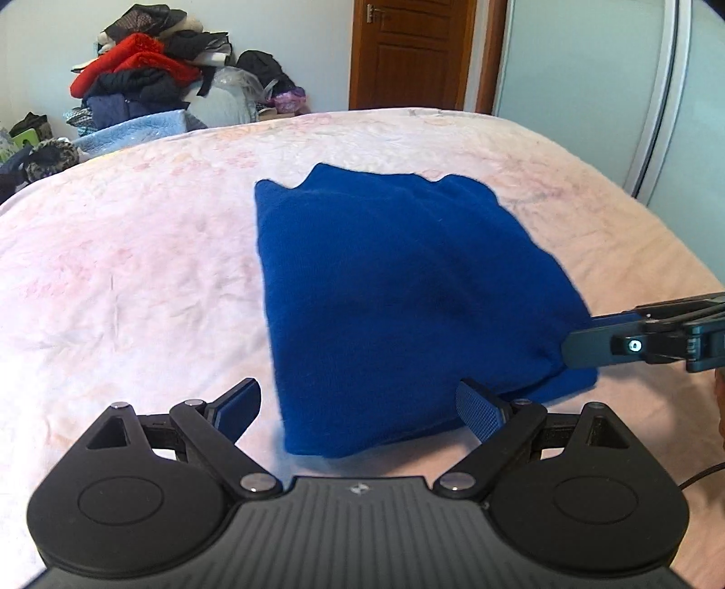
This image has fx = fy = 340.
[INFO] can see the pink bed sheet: Yes.
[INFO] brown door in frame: Yes.
